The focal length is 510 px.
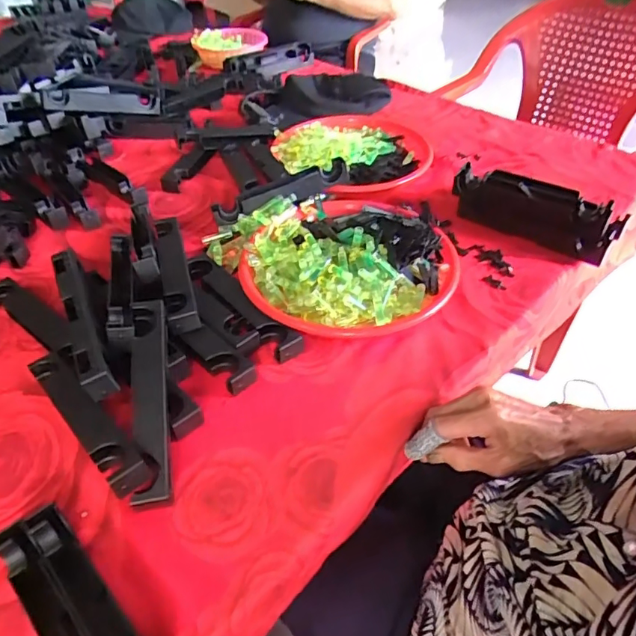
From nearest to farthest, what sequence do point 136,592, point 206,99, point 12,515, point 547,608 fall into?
point 547,608, point 136,592, point 12,515, point 206,99

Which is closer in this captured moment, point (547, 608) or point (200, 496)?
point (547, 608)

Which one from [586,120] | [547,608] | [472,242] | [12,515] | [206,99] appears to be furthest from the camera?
[586,120]

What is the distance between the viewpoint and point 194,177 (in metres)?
0.837

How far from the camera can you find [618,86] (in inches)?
52.08

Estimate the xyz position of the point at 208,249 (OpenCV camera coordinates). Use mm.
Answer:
(-144, -90, 673)

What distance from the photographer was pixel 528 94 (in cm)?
126.5

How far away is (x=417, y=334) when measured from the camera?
562 millimetres

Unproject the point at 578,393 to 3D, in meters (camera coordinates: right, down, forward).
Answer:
(0.525, 0.151, 1.035)

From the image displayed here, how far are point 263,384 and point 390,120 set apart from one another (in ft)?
2.292

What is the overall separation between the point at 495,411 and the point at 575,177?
586 mm

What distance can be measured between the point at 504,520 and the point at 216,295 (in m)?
0.365

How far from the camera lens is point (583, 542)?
0.324 metres

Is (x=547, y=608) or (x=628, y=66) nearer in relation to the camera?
(x=547, y=608)

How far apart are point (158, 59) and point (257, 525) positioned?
1.252m

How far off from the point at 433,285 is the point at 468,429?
0.207 metres

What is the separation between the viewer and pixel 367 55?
1.735m

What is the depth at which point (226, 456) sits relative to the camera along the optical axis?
460mm

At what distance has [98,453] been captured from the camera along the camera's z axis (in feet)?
1.385

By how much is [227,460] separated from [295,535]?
93 mm

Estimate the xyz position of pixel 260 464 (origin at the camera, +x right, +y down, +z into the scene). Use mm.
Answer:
(-50, 129, 452)

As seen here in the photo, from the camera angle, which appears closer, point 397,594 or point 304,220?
point 397,594

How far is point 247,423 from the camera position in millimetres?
484
